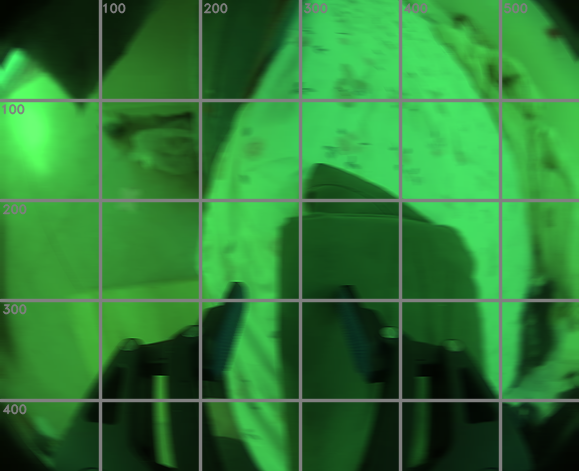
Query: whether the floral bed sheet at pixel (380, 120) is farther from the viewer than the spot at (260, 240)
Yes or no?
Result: yes
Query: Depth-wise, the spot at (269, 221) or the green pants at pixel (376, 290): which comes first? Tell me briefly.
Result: It looks like the green pants at pixel (376, 290) is nearer.
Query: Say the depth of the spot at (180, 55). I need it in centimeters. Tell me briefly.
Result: The spot at (180, 55) sits about 30.2 cm away.
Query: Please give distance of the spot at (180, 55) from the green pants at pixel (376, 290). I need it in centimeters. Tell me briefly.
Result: They're about 51.0 cm apart.
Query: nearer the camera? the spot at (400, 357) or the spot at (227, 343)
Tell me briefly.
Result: Should be the spot at (400, 357).
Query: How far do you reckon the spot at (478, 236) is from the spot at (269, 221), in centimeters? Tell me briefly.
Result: Approximately 36.0 cm.
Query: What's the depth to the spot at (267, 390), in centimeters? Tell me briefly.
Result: 15.5 cm from the camera.
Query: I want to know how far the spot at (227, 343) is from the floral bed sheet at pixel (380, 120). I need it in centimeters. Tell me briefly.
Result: Around 25.8 cm, point to point.
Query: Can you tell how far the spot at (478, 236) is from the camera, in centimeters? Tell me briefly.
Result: Depth: 28.4 cm.
